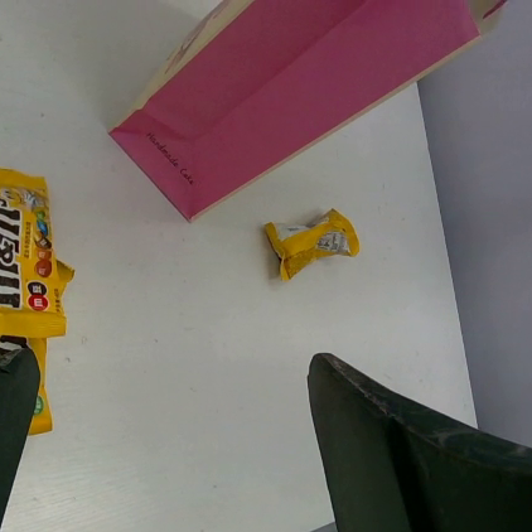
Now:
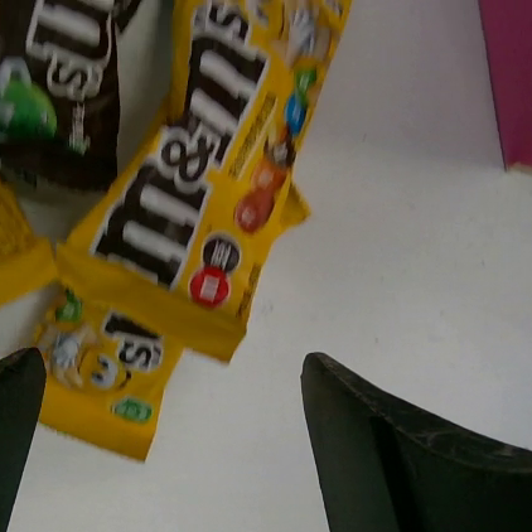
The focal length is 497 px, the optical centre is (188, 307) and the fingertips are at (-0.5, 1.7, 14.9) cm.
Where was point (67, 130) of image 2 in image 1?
out of view
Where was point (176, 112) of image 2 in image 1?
out of view
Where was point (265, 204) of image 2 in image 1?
[47, 265]
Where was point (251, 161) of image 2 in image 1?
[32, 249]
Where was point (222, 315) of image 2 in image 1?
[50, 313]
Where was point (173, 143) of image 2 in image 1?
out of view
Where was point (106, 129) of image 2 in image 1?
out of view
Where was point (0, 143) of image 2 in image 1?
out of view
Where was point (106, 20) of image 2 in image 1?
out of view
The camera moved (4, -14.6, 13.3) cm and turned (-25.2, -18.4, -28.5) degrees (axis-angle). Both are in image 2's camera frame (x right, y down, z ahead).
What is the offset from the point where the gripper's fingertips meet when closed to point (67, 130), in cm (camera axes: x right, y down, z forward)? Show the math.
In image 1: out of view, so can't triangulate
Depth by eye ≈ 14.2 cm
Right of the camera = (x - centre x) * depth / focal length = (67 - 188) * 14.2 / 497 = -3.5 cm
Down from the camera = (y - centre y) * depth / focal length = (130 - 307) * 14.2 / 497 = -5.1 cm
Offset = (right, down, depth) - fingertips = (-3.5, -5.1, 14.2) - (-0.5, 1.7, 14.9) = (-3.0, -6.8, -0.7) cm
If I closed now, would that point be between the fingertips? no
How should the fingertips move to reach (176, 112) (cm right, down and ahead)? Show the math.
In image 1: out of view, so can't triangulate
Depth by eye ≈ 13.7 cm
Right of the camera = (x - centre x) * depth / focal length = (176 - 188) * 13.7 / 497 = -0.3 cm
Down from the camera = (y - centre y) * depth / focal length = (112 - 307) * 13.7 / 497 = -5.4 cm
Offset = (right, down, depth) - fingertips = (-0.3, -5.4, 13.7) - (-0.5, 1.7, 14.9) = (0.2, -7.1, -1.2) cm
If I closed now, would that point be between the fingertips? no
